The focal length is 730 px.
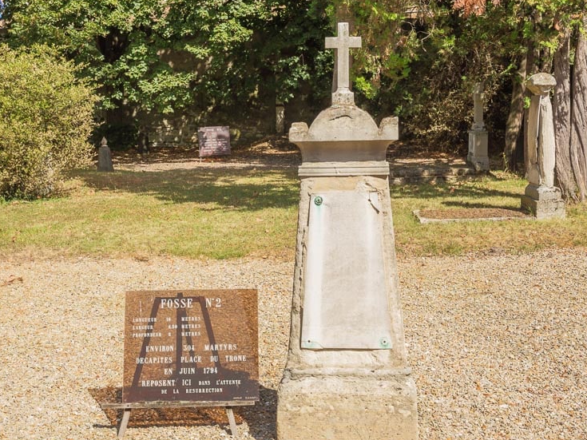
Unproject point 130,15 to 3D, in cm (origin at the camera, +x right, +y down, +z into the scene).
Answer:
(-469, -588, 2083)

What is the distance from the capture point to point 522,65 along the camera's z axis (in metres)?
15.9

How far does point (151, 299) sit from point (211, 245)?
5264 millimetres

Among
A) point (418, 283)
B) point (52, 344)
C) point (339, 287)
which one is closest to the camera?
point (339, 287)

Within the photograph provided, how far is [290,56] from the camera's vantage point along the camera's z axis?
2455 cm

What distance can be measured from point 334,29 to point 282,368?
15.1 meters

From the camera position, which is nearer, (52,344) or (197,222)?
(52,344)

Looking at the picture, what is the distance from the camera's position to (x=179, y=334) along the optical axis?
176 inches

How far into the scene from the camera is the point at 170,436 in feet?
14.3

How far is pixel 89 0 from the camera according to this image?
20.3 metres

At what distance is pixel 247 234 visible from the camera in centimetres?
1032

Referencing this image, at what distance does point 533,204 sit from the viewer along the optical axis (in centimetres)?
1113

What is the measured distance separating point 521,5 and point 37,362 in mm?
10787

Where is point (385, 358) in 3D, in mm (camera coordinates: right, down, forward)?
(523, 793, 4152)

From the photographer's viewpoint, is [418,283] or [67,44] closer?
[418,283]

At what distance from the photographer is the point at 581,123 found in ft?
39.3

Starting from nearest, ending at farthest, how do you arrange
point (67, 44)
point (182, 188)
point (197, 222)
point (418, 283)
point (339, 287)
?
point (339, 287), point (418, 283), point (197, 222), point (182, 188), point (67, 44)

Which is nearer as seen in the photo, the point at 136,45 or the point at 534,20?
the point at 534,20

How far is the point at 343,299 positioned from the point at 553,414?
164 centimetres

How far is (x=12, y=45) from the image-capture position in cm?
1999

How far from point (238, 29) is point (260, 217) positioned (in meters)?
11.5

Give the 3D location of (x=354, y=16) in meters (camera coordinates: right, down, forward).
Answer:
(1.05, -3.54, 12.77)

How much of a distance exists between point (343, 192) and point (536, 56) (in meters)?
12.8
